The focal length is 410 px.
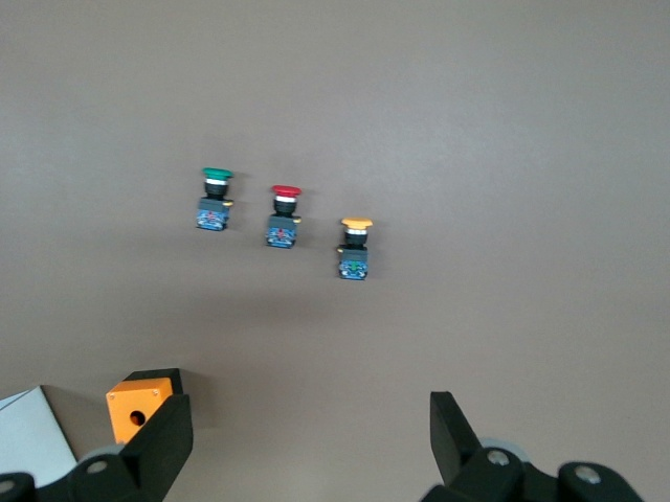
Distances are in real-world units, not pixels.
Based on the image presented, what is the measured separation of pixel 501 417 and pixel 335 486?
0.27 m

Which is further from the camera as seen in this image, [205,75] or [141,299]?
[141,299]

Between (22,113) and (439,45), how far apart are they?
0.55 meters

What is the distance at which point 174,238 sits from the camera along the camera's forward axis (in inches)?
21.78

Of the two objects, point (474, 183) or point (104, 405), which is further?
point (104, 405)

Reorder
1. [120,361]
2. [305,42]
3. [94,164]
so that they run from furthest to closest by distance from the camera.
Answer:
[120,361] > [94,164] > [305,42]

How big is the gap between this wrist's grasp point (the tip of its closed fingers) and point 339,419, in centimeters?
46.2

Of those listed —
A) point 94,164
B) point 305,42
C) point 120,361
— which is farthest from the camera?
point 120,361

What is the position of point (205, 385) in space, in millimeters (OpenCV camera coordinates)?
(-191, 193, 585)

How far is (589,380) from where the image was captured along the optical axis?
1.854ft

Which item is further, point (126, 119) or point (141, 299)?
point (141, 299)

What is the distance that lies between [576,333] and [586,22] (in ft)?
1.31

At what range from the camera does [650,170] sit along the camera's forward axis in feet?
1.70

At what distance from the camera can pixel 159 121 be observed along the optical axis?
52.9cm

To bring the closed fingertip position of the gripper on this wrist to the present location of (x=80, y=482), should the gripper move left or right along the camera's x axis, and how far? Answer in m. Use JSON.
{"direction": "left", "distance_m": 0.052}

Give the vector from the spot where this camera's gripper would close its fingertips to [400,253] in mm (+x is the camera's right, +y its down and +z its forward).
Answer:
(96, -58, 383)

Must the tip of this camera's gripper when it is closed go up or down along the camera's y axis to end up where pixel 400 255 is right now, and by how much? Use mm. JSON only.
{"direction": "up", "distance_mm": 56}

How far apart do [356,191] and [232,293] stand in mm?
220

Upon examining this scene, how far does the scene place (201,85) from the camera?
1.705ft

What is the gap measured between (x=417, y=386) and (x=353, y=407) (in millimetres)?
97

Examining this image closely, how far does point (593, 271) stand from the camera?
541mm

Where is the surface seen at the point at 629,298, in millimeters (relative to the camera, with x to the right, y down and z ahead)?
(397, 62, 545)

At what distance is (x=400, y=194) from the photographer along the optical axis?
0.53m

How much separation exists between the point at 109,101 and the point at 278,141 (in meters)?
0.23

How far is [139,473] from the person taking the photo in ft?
0.37

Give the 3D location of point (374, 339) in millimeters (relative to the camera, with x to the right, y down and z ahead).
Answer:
(51, 121, 567)

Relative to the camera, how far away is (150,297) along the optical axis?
1.860ft
